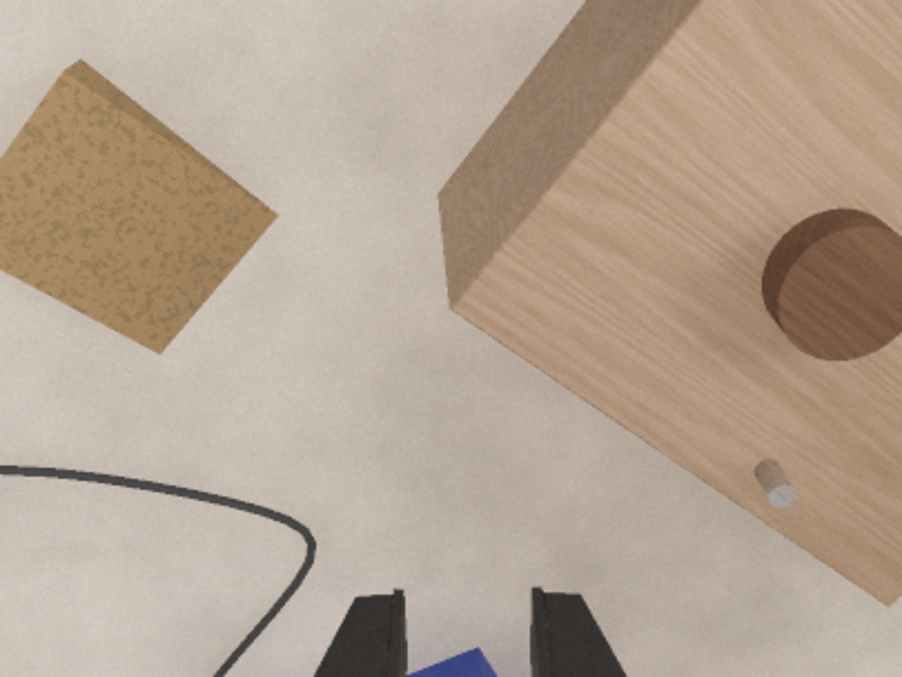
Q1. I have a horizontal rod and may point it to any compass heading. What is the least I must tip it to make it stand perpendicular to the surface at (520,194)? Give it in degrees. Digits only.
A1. 0

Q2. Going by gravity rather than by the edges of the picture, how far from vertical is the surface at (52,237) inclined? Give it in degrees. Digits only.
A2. 76

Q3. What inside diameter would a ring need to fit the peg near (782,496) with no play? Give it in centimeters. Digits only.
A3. 0.6

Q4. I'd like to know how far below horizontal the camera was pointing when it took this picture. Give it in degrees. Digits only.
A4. 65

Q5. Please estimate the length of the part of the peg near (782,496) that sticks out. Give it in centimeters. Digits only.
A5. 1.1

